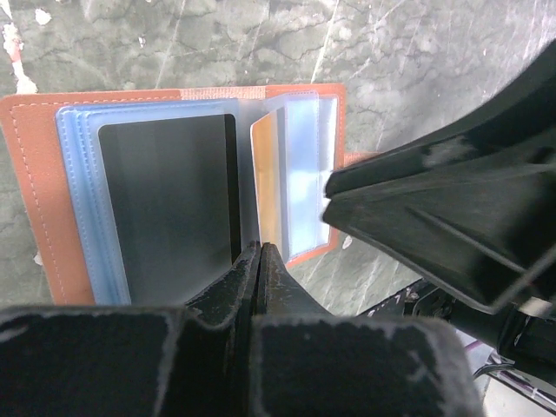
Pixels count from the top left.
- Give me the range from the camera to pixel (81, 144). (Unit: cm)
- Roughly 11.6 cm.
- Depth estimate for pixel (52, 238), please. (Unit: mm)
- The depth is 121 mm.
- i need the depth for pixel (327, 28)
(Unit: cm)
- It's roughly 17.9 cm from the lens.
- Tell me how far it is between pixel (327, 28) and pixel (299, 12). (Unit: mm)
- Looks like 21 mm.
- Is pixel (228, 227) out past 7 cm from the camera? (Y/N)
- Y
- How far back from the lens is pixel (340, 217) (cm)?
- I'd estimate 15.0 cm.
